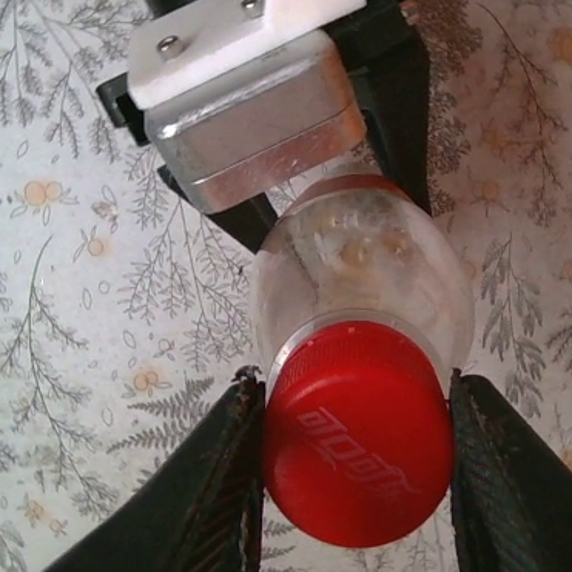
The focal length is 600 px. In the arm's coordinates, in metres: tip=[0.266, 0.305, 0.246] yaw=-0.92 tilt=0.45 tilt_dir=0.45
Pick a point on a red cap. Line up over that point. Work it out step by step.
Red cap: pixel (353, 450)
Spot straight below the gripper: (354, 408)
Gap right in the picture ≈ -0.001 m
Gap up in the picture ≈ -0.001 m
Picture right, in the arm's axes = (cos(yaw), sin(yaw)) = (cos(-0.92), sin(-0.92)) = (0.606, -0.796)
Picture up, in the arm's axes = (-sin(yaw), cos(yaw)) = (0.796, 0.606)
Move = gap right * picture right + gap up * picture up = -0.001 * (0.606, -0.796) + (-0.001) * (0.796, 0.606) = (-0.001, 0.000) m
Goal = tip + move = (0.266, 0.305) + (-0.001, 0.000) = (0.265, 0.305) m
Length of the move = sqrt((-0.001)^2 + 0.000^2) = 0.001 m
Lined up before moving (within 0.02 m)? 0.001 < 0.02, so yes
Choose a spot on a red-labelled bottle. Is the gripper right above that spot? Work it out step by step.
Red-labelled bottle: pixel (361, 278)
Spot straight below the gripper: (354, 408)
Gap right in the picture ≈ 0.005 m
Gap up in the picture ≈ 0.018 m
Picture right, in the arm's axes = (cos(yaw), sin(yaw)) = (cos(-0.92), sin(-0.92)) = (0.606, -0.796)
Picture up, in the arm's axes = (-sin(yaw), cos(yaw)) = (0.796, 0.606)
Move = gap right * picture right + gap up * picture up = 0.005 * (0.606, -0.796) + 0.018 * (0.796, 0.606) = (0.017, 0.007) m
Goal = tip + move = (0.266, 0.305) + (0.017, 0.007) = (0.283, 0.312) m
Length of the move = sqrt(0.017^2 + 0.007^2) = 0.018 m
Lined up (within 0.02 m)? 0.018 < 0.02, so yes
